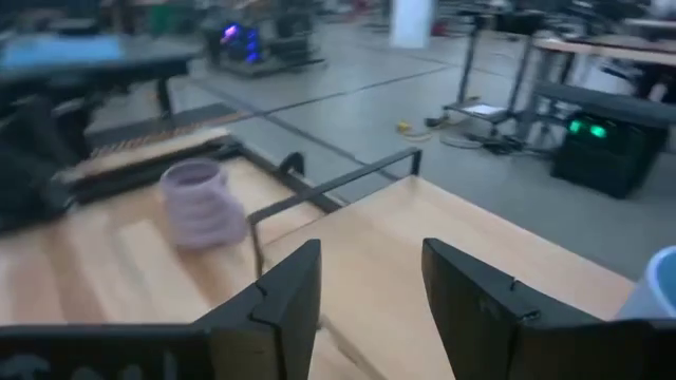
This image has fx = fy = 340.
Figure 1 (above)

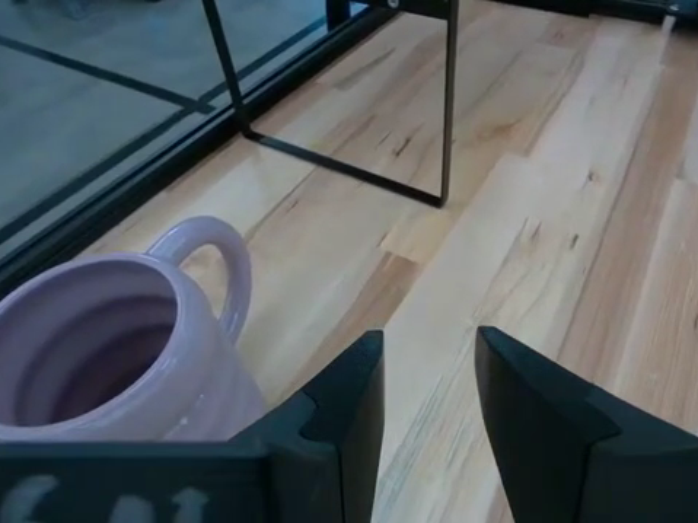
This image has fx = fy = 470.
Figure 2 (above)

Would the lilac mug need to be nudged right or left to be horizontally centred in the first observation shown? right
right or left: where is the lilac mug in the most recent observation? left
